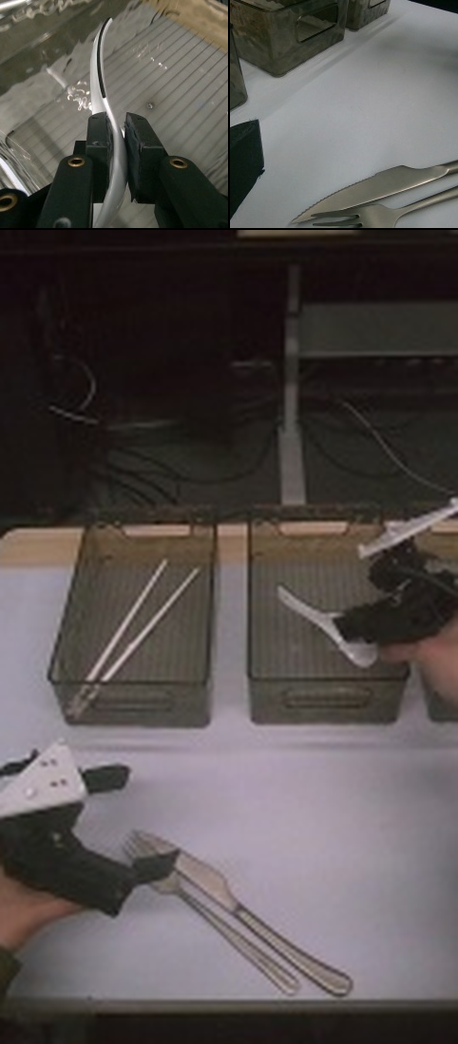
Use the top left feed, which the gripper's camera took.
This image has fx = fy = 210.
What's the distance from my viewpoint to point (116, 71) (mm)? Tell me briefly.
Looking through the camera, point (116, 71) is about 229 mm away.
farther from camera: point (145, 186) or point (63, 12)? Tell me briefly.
Comparing point (145, 186) with point (63, 12), the object at greater depth is point (63, 12).
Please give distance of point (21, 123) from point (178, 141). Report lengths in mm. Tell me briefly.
A string stretched from point (21, 123) to point (178, 141) would measure 151 mm.
